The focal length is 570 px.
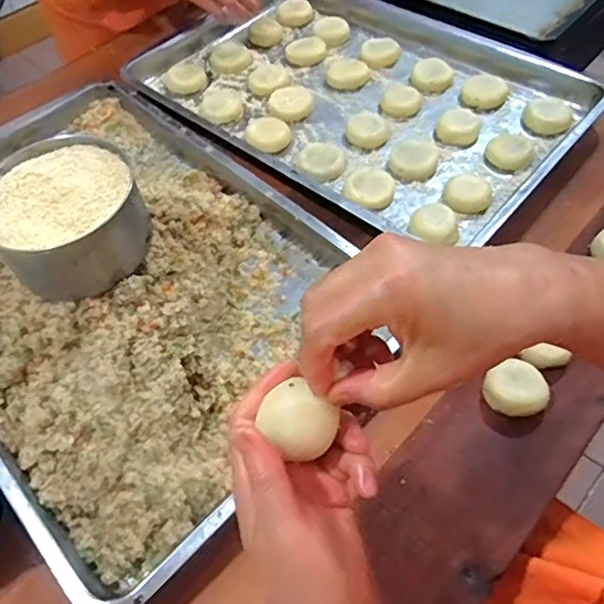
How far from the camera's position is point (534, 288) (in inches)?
11.37

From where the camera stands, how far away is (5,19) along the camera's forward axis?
198.9cm

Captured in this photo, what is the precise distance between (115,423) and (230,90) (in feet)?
1.786

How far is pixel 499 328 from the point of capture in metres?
0.280

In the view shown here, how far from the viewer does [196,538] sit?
46.3cm

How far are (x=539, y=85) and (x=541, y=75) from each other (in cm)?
1.6

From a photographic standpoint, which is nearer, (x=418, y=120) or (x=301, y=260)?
(x=301, y=260)

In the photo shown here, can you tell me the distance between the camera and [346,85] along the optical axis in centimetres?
83.7

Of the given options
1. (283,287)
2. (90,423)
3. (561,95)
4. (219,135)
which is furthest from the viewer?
(561,95)

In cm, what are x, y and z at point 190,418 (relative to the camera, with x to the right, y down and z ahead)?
(-10.2, 10.4, 52.7)

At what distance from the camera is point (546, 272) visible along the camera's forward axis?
295 mm

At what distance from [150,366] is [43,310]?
116 mm

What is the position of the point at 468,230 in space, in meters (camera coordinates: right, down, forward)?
(0.192, -0.085, 0.672)

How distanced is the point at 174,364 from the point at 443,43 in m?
0.661

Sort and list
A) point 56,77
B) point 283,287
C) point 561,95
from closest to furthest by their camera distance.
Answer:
1. point 283,287
2. point 561,95
3. point 56,77

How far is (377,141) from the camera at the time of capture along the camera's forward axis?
29.63 inches

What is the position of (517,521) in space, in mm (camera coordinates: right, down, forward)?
(179, 181, 506)

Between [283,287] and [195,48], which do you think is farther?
[195,48]

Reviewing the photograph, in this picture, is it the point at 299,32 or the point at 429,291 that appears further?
the point at 299,32

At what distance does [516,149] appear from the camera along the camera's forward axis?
72.6 centimetres

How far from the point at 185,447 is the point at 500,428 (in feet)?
0.946

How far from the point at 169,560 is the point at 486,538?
0.839 ft

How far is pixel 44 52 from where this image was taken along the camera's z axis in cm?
209.1
